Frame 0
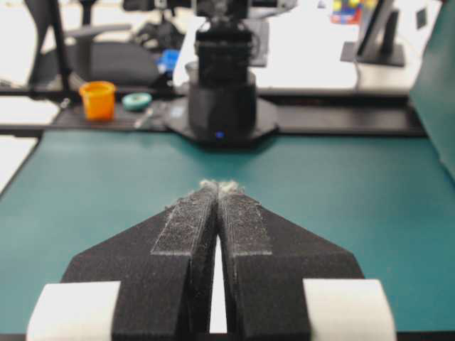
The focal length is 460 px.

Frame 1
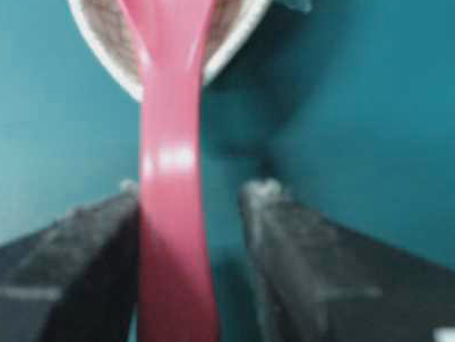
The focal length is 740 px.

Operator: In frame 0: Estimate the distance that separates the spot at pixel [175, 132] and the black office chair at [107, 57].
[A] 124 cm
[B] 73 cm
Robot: A
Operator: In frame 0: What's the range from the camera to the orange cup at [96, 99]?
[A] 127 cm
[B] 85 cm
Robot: B
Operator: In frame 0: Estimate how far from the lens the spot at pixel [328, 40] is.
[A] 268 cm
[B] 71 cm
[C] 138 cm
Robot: C
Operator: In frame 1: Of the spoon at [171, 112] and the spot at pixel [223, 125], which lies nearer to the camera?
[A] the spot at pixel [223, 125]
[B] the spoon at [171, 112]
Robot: B
